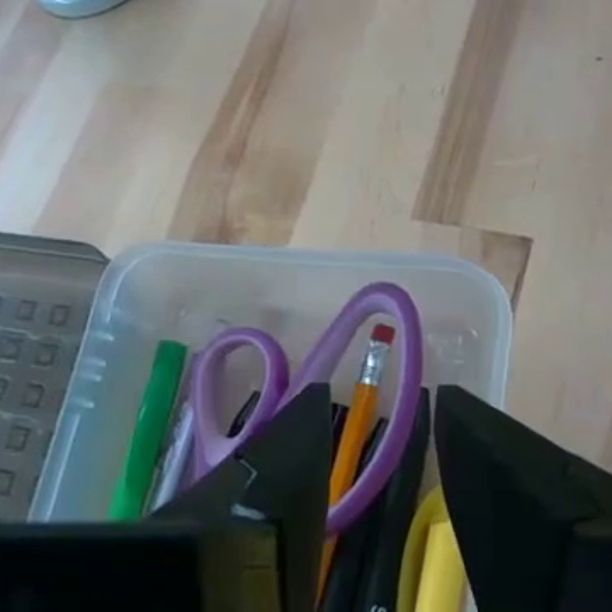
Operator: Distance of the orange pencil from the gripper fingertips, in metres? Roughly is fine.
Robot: ~0.06 meters.
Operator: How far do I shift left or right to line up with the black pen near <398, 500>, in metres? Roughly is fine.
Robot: Right 0.01 meters.
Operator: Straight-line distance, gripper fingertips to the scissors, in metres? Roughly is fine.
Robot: ~0.07 meters.
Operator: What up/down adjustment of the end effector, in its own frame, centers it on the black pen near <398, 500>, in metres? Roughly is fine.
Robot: Down 0.05 meters.
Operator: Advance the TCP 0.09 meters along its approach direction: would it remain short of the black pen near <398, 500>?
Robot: No.
